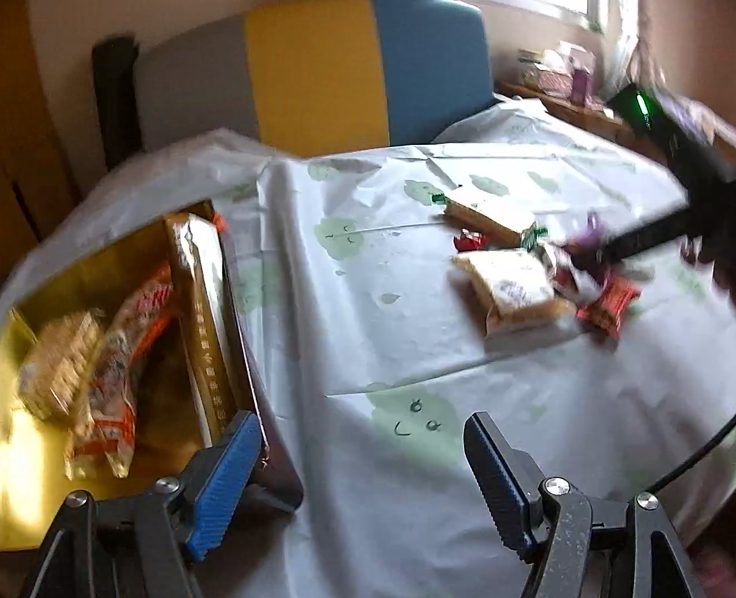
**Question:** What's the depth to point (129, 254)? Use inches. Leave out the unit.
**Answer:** 10.7

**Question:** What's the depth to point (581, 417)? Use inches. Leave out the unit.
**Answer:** 6.4

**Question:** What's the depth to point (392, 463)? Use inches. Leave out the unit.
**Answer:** 6.0

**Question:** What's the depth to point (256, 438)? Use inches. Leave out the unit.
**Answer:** 4.0

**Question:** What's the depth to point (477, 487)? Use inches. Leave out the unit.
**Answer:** 5.5

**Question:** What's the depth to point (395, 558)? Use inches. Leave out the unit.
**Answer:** 4.7

